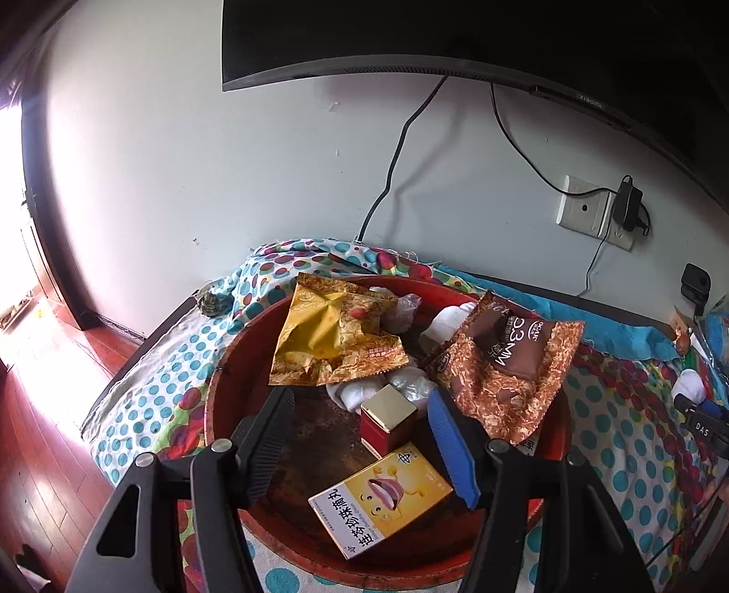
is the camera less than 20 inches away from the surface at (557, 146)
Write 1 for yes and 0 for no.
1
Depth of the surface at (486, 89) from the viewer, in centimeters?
26.4 centimeters
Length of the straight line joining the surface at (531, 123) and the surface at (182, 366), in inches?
28.4 inches
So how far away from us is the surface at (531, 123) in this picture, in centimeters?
27.2 centimeters
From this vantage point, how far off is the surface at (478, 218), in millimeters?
390 millimeters
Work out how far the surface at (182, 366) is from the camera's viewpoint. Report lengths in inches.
18.1 inches
